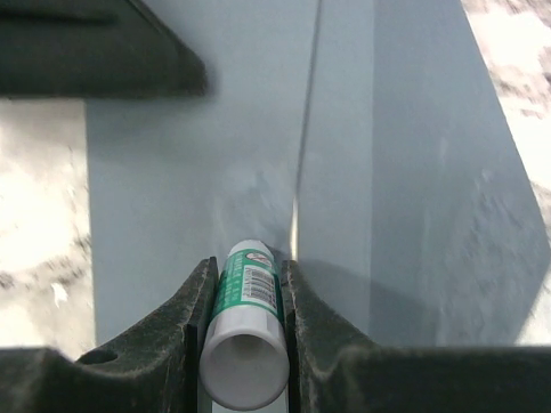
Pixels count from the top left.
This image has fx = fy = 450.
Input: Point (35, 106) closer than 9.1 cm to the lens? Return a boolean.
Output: false
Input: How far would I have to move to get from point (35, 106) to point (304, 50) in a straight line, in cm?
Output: 11 cm
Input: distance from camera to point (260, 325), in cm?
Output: 10 cm
